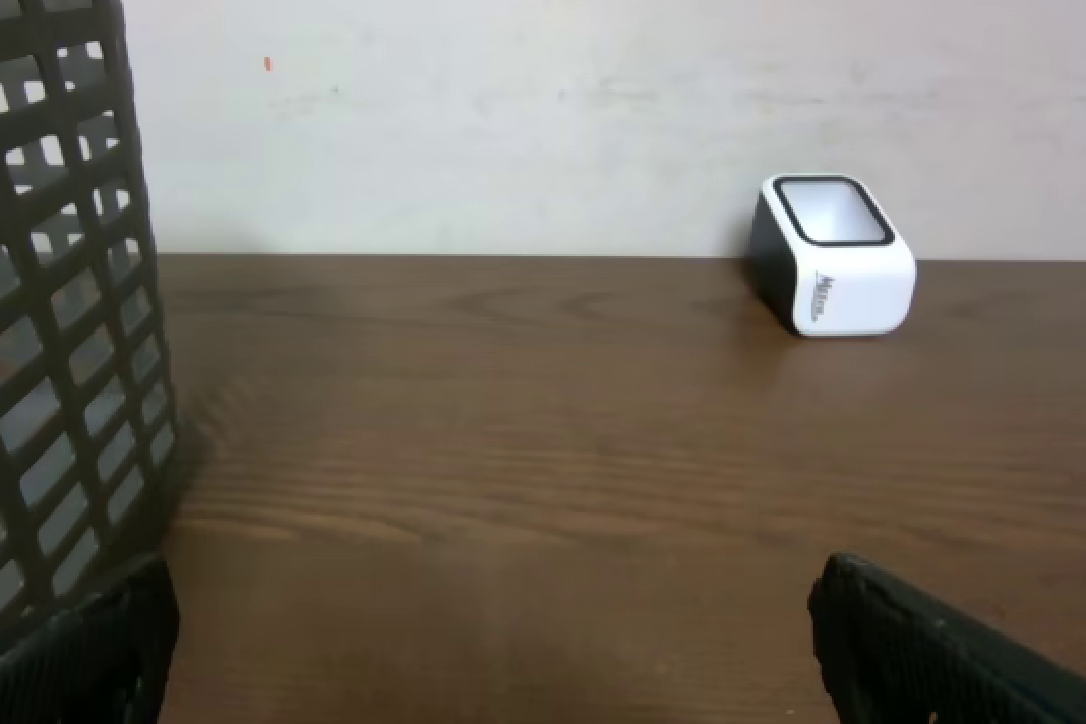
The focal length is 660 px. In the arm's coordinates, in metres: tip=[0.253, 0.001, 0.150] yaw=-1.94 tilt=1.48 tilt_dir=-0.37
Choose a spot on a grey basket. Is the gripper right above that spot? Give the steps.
Grey basket: pixel (7, 430)
Going straight down, the gripper lands: below the picture
Error right in the picture ≈ -0.142 m
Error up in the picture ≈ 0.092 m
Picture right, in the arm's axes = (cos(yaw), sin(yaw)) = (cos(-1.94), sin(-1.94)) = (-0.361, -0.933)
Picture up, in the arm's axes = (-sin(yaw), cos(yaw)) = (0.933, -0.361)
Move = error right · picture right + error up · picture up = -0.142 · (-0.361, -0.933) + 0.092 · (0.933, -0.361) = (0.137, 0.099) m
Goal = tip + move = (0.253, 0.001) + (0.137, 0.099) = (0.390, 0.100) m
Distance to move = √(0.137² + 0.099²) = 0.169 m
Lined up (within 0.02 m)? 0.169 ≥ 0.02, so no
